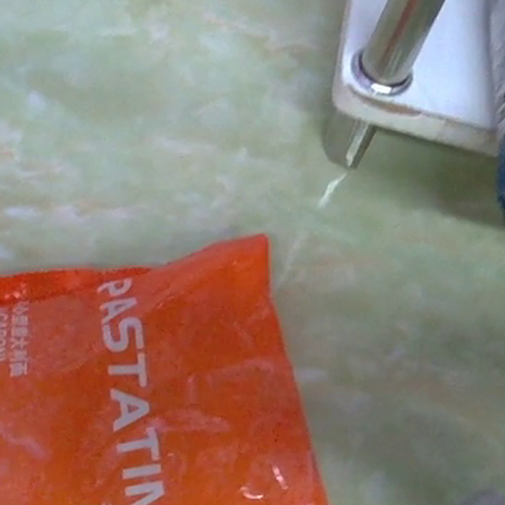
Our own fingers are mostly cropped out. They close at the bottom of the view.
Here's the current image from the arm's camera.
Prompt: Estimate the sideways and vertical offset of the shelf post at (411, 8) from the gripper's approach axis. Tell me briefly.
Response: It's 2.4 inches to the right and 2.2 inches up.

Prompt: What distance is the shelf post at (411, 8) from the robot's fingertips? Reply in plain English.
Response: Straight-line range from the fingertips to the shelf post at (411, 8): 9.2 inches.

